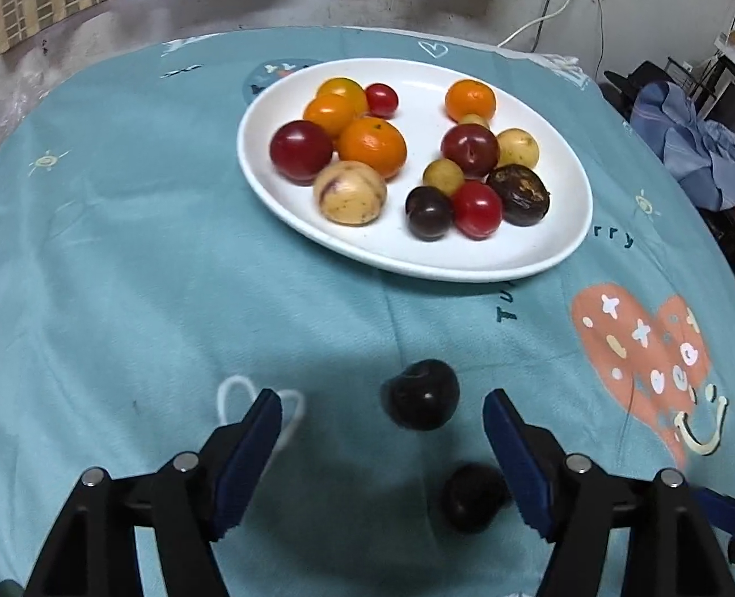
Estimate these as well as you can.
Input: Camera-to-spot at pixel 172,99 range? (in mm)
Output: 261
Input: How distant is the spot at pixel 335,145 from the spot at pixel 172,99? (in mm)
Output: 198
Input: Taking depth into account, what's the distance between the spot at pixel 391,542 and the spot at pixel 178,475? (in mm)
Output: 101
Input: The spot at pixel 491,157 closer than 100 millimetres to the lens?
Output: no
Input: Pick the farther one: the spot at pixel 629,169 or the spot at pixel 391,542.
Output: spot at pixel 629,169
